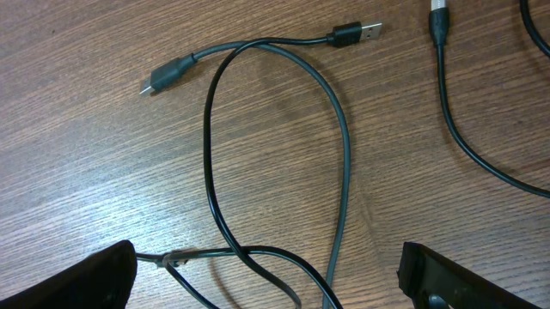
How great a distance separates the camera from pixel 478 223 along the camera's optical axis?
15.5cm

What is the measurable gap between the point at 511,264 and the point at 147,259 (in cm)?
22.0

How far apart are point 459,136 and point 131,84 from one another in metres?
0.23

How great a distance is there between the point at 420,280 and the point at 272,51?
0.518 feet

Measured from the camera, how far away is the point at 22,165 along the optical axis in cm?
22.1

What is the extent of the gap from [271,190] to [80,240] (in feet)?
0.48

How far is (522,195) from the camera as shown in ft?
0.50

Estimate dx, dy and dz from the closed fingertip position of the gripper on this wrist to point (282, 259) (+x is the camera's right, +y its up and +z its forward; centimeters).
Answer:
(0.6, -3.1, 7.8)

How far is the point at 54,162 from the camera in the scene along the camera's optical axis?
0.21 meters

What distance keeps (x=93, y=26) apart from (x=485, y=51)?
28.3 cm

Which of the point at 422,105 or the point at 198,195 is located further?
the point at 198,195

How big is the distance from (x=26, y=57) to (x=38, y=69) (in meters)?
0.02

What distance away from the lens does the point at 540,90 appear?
0.16m

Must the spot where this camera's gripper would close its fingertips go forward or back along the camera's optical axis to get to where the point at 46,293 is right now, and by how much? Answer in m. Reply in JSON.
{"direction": "back", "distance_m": 0.036}

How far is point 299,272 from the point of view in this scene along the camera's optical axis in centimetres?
17.0

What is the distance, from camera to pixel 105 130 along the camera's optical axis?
21.0 centimetres

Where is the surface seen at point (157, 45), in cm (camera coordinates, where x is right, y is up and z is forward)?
(-8.7, 8.2, 21.0)

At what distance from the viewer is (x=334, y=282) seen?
0.544 ft

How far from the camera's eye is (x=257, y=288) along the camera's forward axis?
0.571 ft

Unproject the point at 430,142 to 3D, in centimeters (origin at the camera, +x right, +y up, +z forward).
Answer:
(9.4, 0.7, 16.5)

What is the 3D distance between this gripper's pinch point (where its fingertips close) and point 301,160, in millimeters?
91

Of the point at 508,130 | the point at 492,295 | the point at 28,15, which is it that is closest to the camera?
the point at 492,295

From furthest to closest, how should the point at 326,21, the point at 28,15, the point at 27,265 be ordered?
the point at 28,15 > the point at 27,265 > the point at 326,21

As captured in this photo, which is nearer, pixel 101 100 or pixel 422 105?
pixel 422 105

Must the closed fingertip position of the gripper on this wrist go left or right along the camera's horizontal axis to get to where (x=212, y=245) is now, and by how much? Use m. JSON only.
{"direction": "left", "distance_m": 0.039}

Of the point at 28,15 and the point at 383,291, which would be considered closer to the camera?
the point at 383,291

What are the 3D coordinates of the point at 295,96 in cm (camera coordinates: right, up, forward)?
(1.5, 3.8, 18.4)
